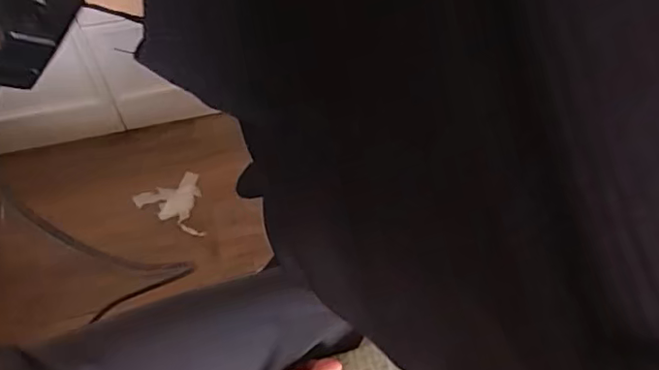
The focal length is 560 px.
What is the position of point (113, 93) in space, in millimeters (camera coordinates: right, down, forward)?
(-424, -180, 1108)

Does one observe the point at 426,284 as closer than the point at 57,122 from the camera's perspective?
Yes

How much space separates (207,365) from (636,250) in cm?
35.8

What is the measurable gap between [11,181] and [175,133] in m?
0.347

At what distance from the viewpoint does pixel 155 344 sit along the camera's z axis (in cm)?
49.5

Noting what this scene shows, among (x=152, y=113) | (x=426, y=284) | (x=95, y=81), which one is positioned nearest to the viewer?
(x=426, y=284)

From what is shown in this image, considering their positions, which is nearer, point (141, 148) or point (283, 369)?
point (283, 369)

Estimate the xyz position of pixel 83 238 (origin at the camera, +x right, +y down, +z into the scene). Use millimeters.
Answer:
(-481, 105, 1105)

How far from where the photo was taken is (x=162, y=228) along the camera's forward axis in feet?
3.655

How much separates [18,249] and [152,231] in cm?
25.2

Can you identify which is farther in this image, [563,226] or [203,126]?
[203,126]

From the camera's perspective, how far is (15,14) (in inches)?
7.31

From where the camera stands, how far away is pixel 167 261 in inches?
43.33

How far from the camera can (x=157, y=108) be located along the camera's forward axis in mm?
1179

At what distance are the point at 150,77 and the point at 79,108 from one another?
0.510ft

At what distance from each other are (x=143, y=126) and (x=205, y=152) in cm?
14.6

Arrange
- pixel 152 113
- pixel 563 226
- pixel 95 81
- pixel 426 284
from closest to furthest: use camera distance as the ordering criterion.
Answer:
pixel 563 226
pixel 426 284
pixel 95 81
pixel 152 113

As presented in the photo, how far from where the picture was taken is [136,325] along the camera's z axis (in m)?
0.501

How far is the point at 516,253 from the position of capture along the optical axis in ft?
1.446

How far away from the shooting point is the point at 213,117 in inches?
49.09

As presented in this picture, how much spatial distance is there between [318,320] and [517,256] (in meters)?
0.212

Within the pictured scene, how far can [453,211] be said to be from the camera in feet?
1.491

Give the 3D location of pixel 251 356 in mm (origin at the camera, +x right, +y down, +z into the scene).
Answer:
(-72, 158, 519)
